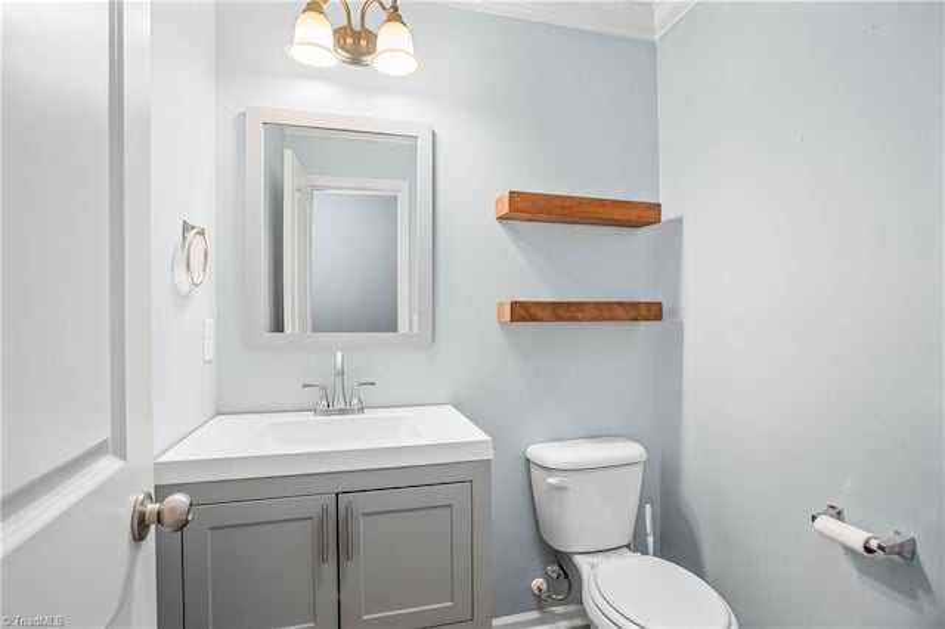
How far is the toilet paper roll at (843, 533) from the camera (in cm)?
110.8
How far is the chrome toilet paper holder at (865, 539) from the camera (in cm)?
105.1
